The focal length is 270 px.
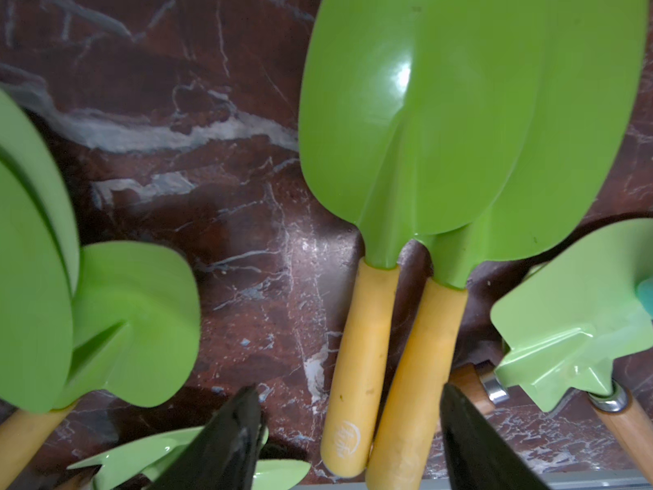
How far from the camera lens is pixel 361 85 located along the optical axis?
0.09m

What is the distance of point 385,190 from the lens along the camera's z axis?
99mm

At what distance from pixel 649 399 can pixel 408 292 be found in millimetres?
209

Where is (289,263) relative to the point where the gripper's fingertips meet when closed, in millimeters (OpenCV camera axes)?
(-24, -42, 26)

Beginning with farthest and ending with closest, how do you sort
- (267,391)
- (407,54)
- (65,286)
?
(267,391) > (65,286) > (407,54)

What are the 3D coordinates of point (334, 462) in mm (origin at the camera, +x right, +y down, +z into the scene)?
(4, 95, 129)

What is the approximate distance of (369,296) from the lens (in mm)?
110

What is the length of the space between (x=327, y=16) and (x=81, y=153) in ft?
0.30

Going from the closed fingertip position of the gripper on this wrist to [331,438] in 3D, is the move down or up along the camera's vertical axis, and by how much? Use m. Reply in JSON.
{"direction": "down", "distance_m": 0.034}

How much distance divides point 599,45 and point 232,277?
0.15 metres

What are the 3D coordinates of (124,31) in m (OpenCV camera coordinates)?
(-0.059, -0.059, 0.085)

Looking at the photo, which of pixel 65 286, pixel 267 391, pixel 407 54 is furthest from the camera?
pixel 267 391

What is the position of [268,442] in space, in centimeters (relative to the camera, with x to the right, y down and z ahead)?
(-3.7, 11.9, 18.1)

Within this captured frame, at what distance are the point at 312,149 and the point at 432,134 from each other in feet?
0.13

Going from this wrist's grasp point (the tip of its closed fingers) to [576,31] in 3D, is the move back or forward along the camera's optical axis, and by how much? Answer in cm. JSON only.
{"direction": "back", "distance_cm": 2.2}

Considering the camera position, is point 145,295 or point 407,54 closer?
point 407,54

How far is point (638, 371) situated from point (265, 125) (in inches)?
10.19

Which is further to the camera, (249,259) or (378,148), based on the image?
(249,259)

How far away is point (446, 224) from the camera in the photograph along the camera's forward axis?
0.337 feet

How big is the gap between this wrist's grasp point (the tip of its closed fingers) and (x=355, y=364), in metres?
0.02

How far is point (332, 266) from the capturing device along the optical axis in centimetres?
12.3

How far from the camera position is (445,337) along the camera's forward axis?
0.371ft

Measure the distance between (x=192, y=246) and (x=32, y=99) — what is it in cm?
6.2

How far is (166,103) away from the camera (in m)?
0.09

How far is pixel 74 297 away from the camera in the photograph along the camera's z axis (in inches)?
4.29

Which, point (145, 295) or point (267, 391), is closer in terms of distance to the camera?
point (145, 295)

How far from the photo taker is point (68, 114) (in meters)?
0.10
